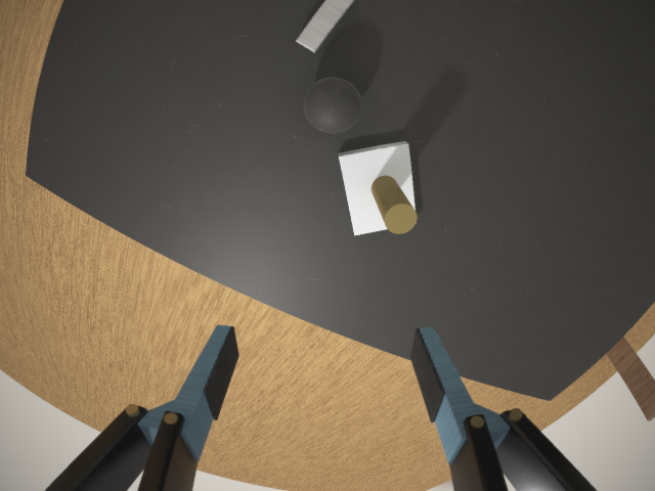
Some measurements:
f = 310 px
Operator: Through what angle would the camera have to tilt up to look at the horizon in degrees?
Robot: 58°
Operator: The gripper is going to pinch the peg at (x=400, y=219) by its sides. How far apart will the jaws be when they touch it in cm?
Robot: 2 centimeters
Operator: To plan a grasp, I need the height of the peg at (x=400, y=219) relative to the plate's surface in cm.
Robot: 5 centimeters
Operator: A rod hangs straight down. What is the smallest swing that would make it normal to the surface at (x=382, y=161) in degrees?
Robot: 0°
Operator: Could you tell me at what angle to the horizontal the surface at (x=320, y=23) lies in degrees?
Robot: 0°
